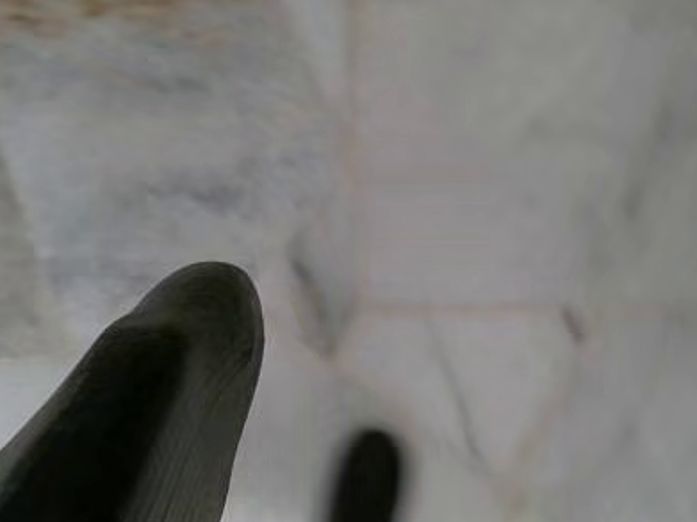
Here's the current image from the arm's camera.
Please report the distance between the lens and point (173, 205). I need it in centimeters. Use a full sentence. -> Relative to the camera, point (173, 205) sits at a depth of 71.2 centimeters.
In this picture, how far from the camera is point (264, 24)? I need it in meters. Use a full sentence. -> Point (264, 24) lies at roughly 0.731 meters from the camera.
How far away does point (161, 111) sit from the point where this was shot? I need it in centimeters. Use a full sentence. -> Seen from the camera, point (161, 111) lies at a depth of 72.5 centimeters.
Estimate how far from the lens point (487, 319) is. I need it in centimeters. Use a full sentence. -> The depth of point (487, 319) is 67.7 centimeters.
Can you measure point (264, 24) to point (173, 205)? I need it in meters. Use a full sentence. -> The distance separating point (264, 24) and point (173, 205) is roughly 0.208 meters.
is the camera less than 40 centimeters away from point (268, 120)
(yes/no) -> no
